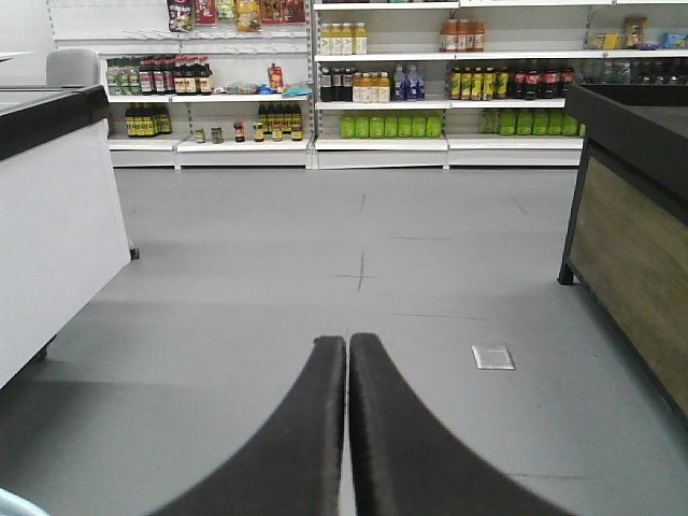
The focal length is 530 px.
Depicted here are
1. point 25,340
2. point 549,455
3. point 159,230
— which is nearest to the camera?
point 25,340

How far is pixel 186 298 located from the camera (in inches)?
81.47

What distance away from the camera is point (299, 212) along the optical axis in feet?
9.584

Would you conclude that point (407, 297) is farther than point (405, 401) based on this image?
Yes

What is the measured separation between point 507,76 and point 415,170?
2.826ft

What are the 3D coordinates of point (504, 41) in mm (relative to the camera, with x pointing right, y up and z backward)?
(1119, 1366, -3658)

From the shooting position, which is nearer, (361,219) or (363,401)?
(363,401)

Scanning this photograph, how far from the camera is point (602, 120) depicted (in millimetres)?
1573

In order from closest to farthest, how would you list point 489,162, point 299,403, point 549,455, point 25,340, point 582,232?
point 299,403 < point 25,340 < point 549,455 < point 582,232 < point 489,162

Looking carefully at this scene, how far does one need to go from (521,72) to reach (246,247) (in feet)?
7.403

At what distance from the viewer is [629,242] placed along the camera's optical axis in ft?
5.122

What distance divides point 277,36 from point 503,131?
1.709 m

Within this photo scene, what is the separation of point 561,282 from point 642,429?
0.800 meters

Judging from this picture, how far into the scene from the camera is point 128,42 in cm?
379.6

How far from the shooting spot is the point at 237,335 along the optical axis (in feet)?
6.009

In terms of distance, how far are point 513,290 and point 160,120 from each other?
2.914m

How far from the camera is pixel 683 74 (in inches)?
136.00

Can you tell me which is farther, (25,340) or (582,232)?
(582,232)

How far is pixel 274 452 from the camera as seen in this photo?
0.073 m

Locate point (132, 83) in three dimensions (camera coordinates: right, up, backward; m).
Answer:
(-1.429, 1.085, -3.685)

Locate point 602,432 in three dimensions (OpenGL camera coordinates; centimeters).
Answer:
(68.0, -49.9, -139.4)

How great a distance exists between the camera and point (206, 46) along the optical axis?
376.5 centimetres

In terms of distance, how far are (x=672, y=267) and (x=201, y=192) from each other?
8.462 feet
